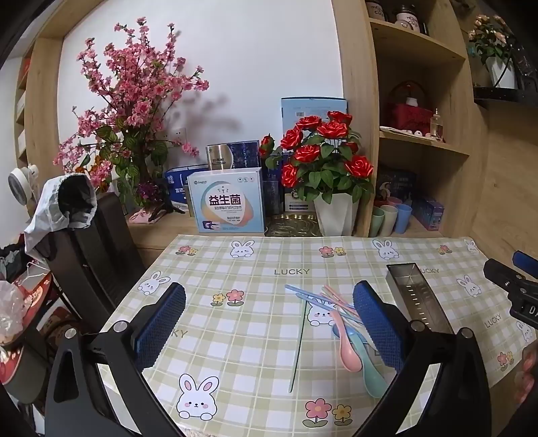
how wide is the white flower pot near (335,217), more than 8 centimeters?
Yes
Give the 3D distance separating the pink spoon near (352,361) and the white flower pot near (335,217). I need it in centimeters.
Around 44.6 centimeters
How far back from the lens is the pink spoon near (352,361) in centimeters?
Around 28.7 centimeters
